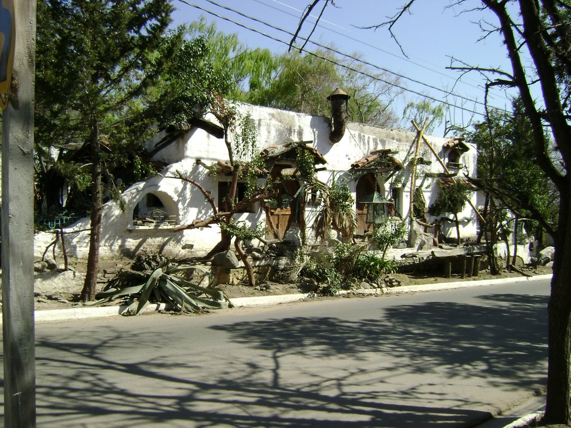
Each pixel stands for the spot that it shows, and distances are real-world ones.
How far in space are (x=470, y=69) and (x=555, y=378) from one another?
304cm

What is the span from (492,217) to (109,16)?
13185 millimetres

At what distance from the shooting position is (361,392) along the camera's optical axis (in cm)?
582

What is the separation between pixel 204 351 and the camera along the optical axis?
23.9 ft

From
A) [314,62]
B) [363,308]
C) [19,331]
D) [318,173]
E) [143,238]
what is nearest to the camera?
[19,331]

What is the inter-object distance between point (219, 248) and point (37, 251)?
441cm

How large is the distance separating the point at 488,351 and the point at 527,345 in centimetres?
95

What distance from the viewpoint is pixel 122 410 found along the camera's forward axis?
16.2ft

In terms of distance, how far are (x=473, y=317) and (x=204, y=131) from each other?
912 cm

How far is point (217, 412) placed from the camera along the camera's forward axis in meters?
5.02

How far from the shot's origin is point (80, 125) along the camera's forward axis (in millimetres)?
10023

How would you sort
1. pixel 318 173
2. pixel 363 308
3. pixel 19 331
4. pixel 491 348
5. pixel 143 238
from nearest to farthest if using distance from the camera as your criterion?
pixel 19 331 → pixel 491 348 → pixel 363 308 → pixel 143 238 → pixel 318 173

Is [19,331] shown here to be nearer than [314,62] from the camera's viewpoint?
Yes

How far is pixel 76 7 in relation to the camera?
9781 millimetres

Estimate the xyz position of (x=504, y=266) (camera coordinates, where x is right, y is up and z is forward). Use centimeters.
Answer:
(872, -208, 2059)

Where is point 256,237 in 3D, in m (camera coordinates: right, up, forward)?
(-0.73, -0.59, 13.16)

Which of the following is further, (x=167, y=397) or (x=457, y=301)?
(x=457, y=301)

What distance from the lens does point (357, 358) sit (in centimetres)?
722

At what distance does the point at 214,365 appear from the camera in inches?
260

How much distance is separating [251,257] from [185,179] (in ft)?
8.98

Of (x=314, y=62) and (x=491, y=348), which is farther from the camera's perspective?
(x=314, y=62)

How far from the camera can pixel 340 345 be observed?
7.90 metres

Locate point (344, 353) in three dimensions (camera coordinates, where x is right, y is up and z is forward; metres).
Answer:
(0.86, -2.01, 7.48)
